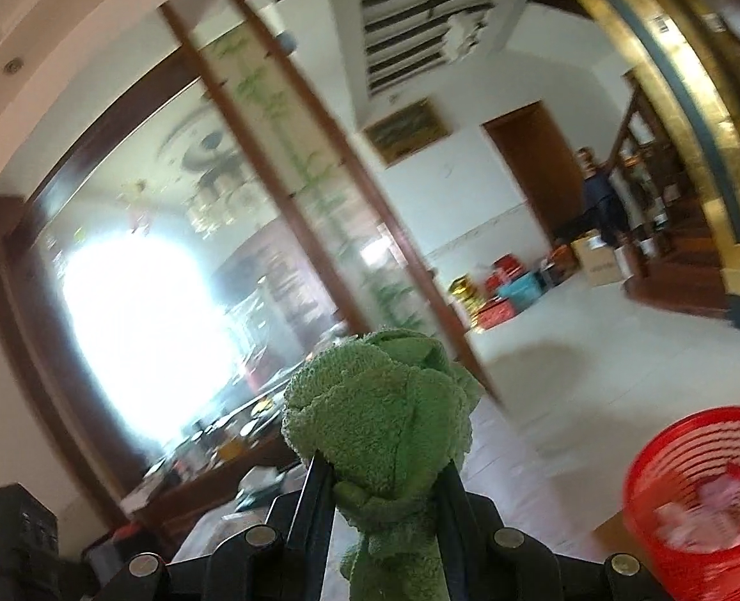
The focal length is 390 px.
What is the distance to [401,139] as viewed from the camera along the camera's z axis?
448.8cm

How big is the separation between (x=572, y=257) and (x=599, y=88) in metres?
2.723

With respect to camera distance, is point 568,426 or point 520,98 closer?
point 568,426

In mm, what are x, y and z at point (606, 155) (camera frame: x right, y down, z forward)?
(3125, -2088, 4353)

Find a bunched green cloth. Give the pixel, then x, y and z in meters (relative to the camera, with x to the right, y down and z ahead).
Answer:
[380,423], at (0.003, 0.035, 0.107)

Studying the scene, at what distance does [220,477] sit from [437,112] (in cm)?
459.6

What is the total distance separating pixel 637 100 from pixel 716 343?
7.009 ft

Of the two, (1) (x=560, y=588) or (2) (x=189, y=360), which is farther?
(2) (x=189, y=360)

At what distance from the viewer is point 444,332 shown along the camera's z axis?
1.264 metres

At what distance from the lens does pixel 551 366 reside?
2.449 metres

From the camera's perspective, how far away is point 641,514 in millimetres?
275

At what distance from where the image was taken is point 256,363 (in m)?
1.651

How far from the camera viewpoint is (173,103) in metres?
1.287

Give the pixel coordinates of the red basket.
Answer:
(719, 506)

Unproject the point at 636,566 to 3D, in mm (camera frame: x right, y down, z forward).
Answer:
(59, 56, 56)

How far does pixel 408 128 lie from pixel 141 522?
15.197 feet

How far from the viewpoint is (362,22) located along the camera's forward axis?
254.5cm

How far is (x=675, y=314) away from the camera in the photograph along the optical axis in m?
1.983
